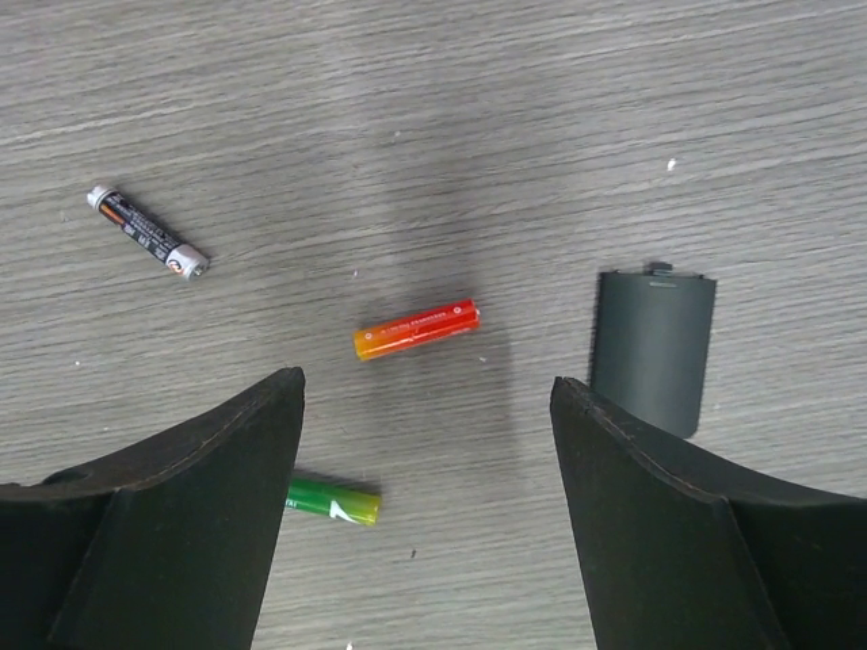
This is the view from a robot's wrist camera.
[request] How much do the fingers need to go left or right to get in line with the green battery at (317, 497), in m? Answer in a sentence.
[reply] The horizontal offset in the image from the tool tip to the green battery at (317, 497) is 0.04 m left.
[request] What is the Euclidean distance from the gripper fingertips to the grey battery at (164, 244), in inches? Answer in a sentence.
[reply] The distance from the fingertips to the grey battery at (164, 244) is 4 in.
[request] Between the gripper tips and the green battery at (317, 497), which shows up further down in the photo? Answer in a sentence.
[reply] The green battery at (317, 497) is further down in the photo.
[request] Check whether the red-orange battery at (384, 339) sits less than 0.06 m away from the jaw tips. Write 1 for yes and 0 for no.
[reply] 1
